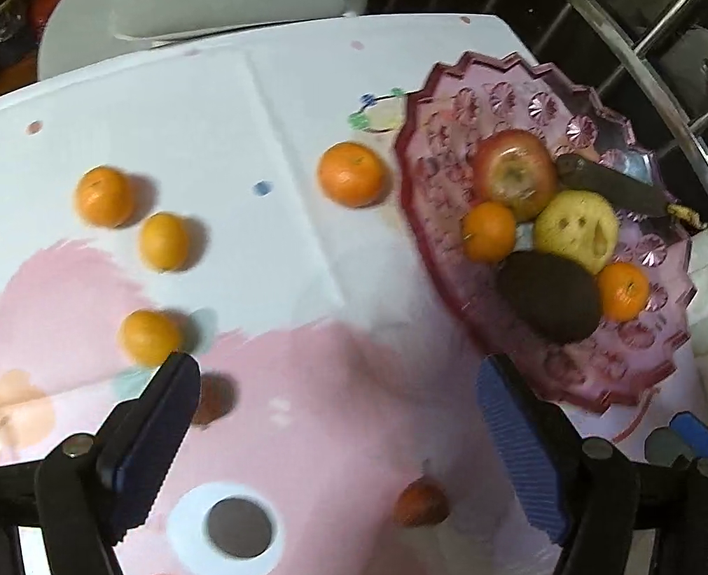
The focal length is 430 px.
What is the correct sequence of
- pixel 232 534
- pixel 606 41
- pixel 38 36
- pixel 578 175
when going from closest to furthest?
1. pixel 232 534
2. pixel 578 175
3. pixel 606 41
4. pixel 38 36

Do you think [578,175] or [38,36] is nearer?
[578,175]

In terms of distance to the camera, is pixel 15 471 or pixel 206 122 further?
pixel 206 122

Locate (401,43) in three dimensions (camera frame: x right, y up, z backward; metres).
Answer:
(0.049, 0.234, -0.367)

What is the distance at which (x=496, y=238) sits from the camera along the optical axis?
0.272 m

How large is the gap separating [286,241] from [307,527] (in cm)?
18.4

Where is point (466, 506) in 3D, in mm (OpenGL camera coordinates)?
(76, -148, -256)

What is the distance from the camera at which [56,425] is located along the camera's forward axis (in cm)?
20.9

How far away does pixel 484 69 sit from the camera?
0.293m

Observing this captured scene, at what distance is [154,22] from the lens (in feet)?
0.924

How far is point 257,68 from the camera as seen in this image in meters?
0.318

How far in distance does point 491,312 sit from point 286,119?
0.675 ft

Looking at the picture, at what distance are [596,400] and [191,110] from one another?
343mm

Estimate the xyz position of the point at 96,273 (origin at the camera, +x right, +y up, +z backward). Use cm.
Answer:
(-16.5, 0.6, -24.3)

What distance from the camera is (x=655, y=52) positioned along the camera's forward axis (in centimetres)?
38.0

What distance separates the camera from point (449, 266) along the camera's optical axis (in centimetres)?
26.7

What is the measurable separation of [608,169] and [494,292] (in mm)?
143

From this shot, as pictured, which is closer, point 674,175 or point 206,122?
point 206,122

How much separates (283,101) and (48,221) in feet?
0.661

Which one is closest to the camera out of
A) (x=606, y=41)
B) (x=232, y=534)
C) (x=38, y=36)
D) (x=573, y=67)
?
(x=232, y=534)

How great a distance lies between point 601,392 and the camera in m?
0.228

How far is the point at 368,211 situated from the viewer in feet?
0.991

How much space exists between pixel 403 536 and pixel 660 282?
10.94 inches
